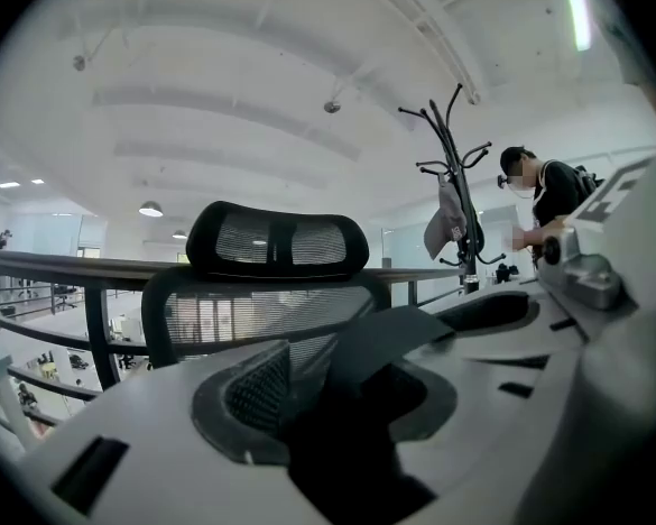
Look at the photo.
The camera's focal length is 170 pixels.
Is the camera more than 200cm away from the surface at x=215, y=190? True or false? True
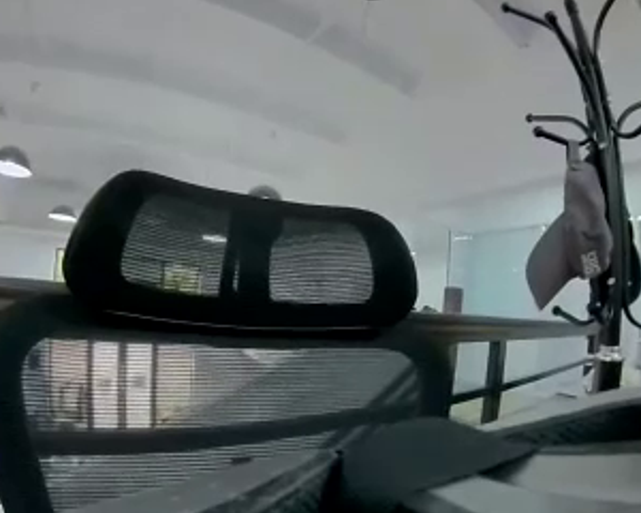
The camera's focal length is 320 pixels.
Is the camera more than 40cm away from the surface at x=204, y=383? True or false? False
